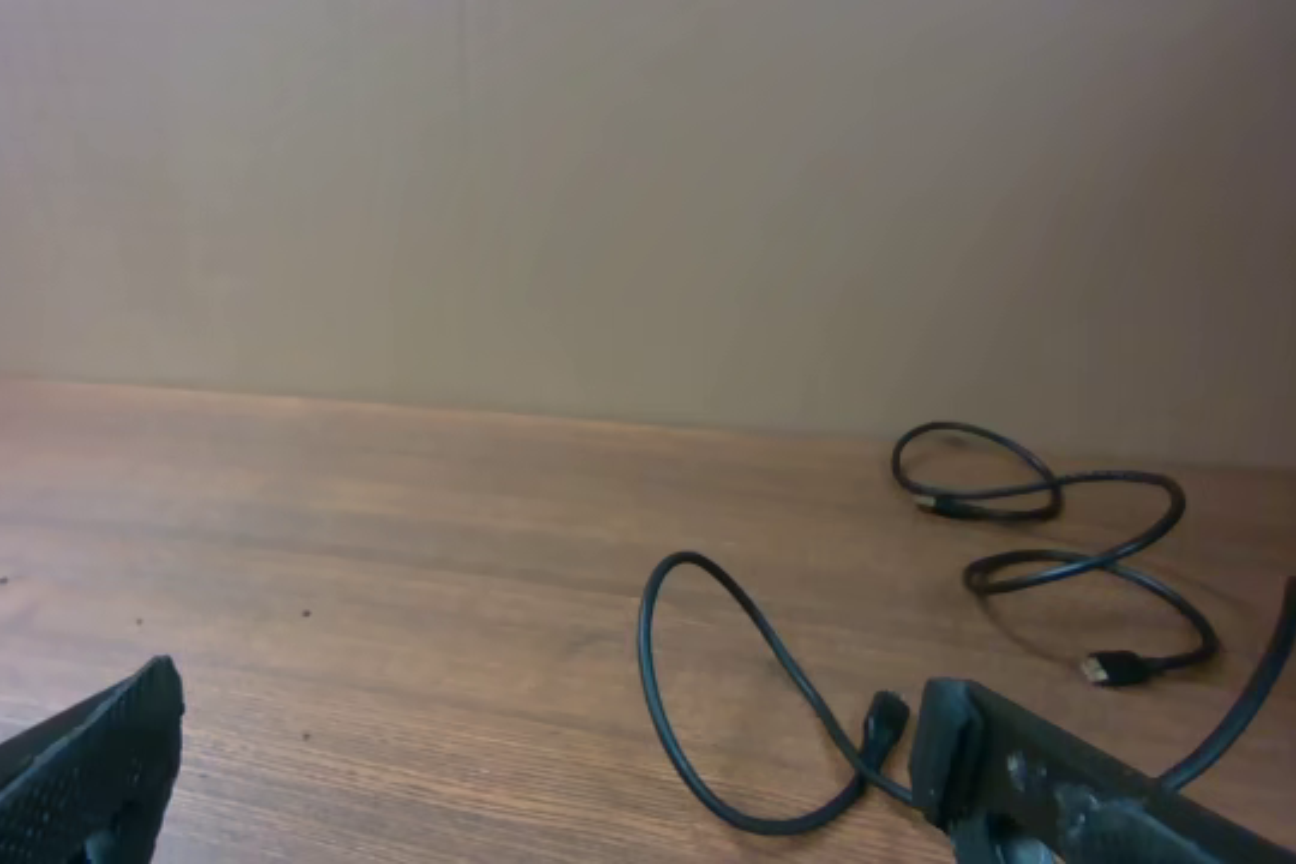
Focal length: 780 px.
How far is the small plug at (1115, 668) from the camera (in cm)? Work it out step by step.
Real size ≈ 3.1 cm
Edge pixels: (1081, 668), (1150, 668)
Size in pixels = 1150 - 1081 = 69 px
Distance = focal length × real size / size in pixels = 780 × 3.1 / 69 = 35.0 cm
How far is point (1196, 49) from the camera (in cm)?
46.5
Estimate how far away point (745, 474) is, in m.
0.55
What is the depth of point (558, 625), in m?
0.41
